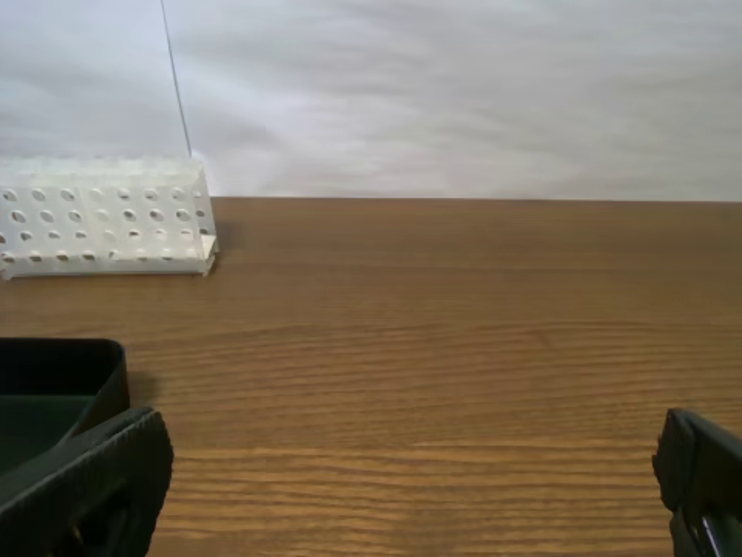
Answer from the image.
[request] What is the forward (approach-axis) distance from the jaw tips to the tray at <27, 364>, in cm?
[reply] 15.2 cm
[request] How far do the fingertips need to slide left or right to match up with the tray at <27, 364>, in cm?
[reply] left 25.7 cm
